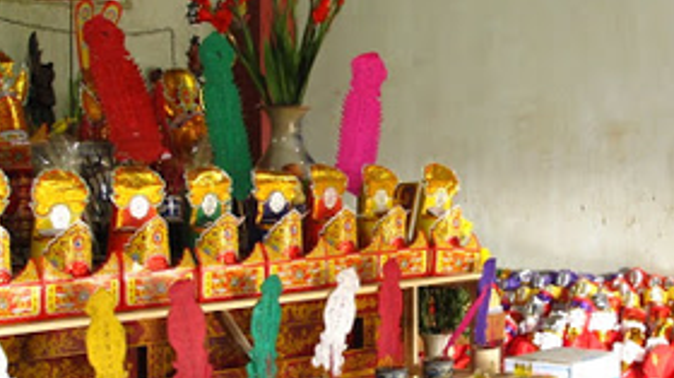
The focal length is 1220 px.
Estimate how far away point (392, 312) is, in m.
3.627
